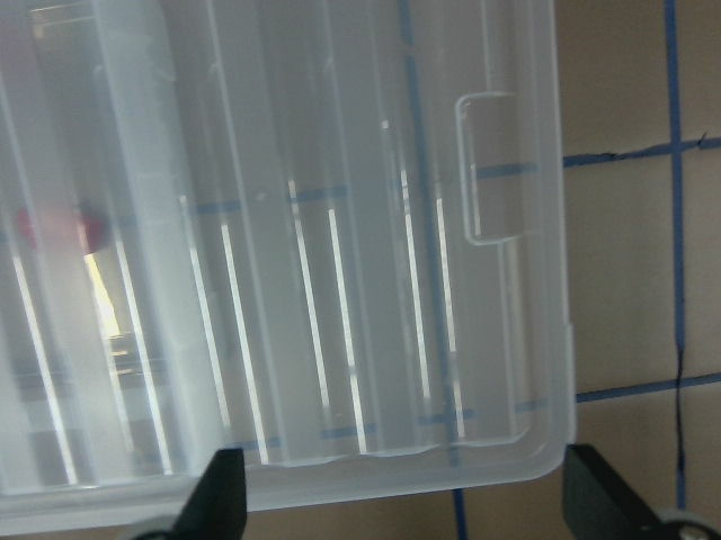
<question>At what distance from the camera does the spot at (674, 482) appear, in inches?</question>
<answer>21.8 in</answer>
<question>What is the distance between the camera and the spot at (700, 399), in inches?</question>
<answer>21.1 in</answer>
<question>Estimate how far from the lens the spot at (281, 516) is. Give it in inches.</question>
<answer>21.4 in</answer>
<question>Depth reading at the spot at (610, 185), in inches?</question>
<answer>19.3 in</answer>
<question>Distance of the spot at (624, 219) from the lens, in inches?</question>
<answer>19.6 in</answer>
